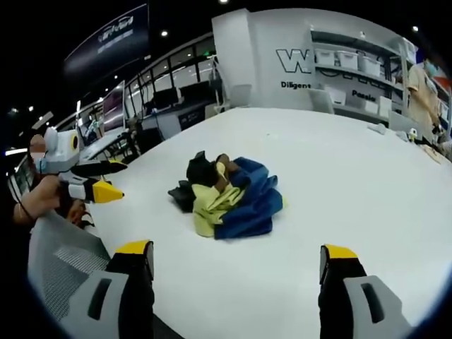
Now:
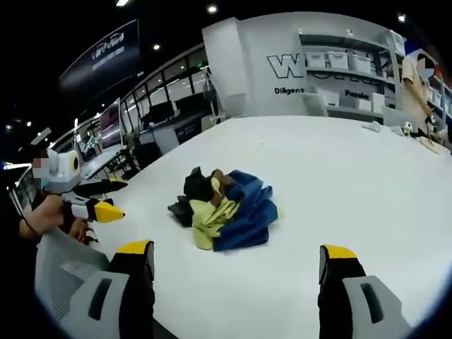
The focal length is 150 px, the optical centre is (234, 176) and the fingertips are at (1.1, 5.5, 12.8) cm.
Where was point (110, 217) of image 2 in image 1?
[108, 197]
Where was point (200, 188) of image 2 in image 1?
[204, 172]
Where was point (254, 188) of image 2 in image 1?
[259, 176]
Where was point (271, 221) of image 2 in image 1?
[275, 211]
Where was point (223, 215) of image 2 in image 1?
[227, 201]
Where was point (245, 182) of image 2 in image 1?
[251, 169]
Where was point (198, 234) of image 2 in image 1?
[199, 220]
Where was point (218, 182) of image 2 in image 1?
[224, 167]
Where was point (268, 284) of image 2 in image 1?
[269, 278]
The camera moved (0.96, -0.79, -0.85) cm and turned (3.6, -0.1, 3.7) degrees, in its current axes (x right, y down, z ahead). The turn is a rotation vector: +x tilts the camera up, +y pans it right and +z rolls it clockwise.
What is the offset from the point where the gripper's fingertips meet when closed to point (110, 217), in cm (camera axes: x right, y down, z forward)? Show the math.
Match in image 1: (108, 197)
Lens distortion: too large to triangulate
Depth ≈ 15.2 cm
Right of the camera ≈ -17.6 cm
Down from the camera ≈ 5.7 cm
Offset = (right, down, depth) - fingertips = (-17.6, 5.7, 15.2) - (1.1, 5.5, 12.8) = (-18.7, 0.2, 2.4) cm
Between the fingers? no
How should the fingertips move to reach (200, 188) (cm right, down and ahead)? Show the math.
Match in image 1: (204, 172)
Lens distortion: small
Without the rotation = (204, 172) rotated by (-3.6, 0.1, -3.7) degrees = (204, 183)
Shift in y = 183 - 188 = -5 px, too small to triangulate
Depth ≈ 25.2 cm
Right of the camera ≈ -5.9 cm
Down from the camera ≈ 2.1 cm
Offset = (right, down, depth) - fingertips = (-5.9, 2.1, 25.2) - (1.1, 5.5, 12.8) = (-7.0, -3.4, 12.4) cm
Between the fingers? no
